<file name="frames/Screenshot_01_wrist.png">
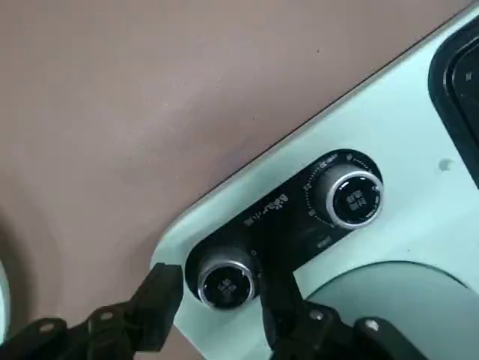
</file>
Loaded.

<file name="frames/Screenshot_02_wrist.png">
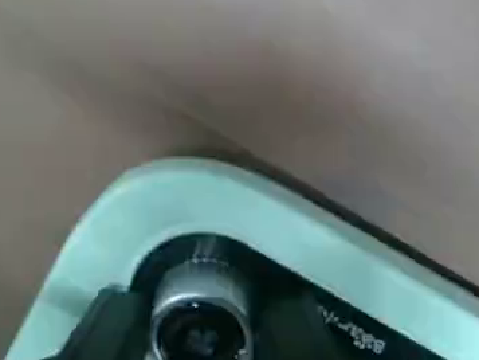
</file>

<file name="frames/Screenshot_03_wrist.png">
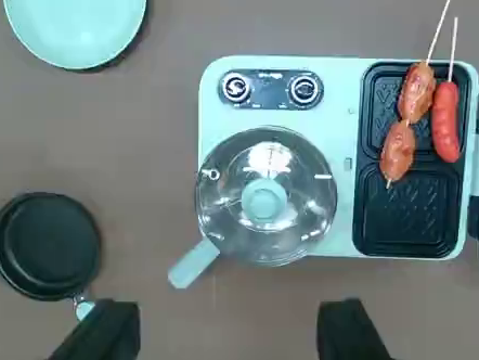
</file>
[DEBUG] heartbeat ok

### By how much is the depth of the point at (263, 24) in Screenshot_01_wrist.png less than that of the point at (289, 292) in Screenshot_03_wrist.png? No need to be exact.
415mm

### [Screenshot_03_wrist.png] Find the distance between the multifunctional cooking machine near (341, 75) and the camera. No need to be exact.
520mm

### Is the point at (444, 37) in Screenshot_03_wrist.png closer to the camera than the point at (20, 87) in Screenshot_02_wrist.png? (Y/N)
N

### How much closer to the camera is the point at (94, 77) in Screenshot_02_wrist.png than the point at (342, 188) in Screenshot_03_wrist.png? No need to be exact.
333mm

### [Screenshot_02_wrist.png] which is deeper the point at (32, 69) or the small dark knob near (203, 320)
the point at (32, 69)

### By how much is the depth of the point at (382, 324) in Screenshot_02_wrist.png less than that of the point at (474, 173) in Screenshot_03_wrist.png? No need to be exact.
346mm

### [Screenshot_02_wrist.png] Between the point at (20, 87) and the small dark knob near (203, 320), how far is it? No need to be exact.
125mm

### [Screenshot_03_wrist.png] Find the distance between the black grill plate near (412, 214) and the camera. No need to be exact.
538mm

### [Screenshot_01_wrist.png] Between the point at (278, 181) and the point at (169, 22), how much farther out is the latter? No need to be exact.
30mm

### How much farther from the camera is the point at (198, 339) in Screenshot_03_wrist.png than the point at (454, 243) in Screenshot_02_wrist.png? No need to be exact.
425mm

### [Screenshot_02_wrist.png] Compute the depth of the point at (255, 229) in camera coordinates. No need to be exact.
162mm

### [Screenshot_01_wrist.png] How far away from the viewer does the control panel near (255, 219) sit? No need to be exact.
171mm

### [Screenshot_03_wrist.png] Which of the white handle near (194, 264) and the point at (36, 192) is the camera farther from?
the point at (36, 192)

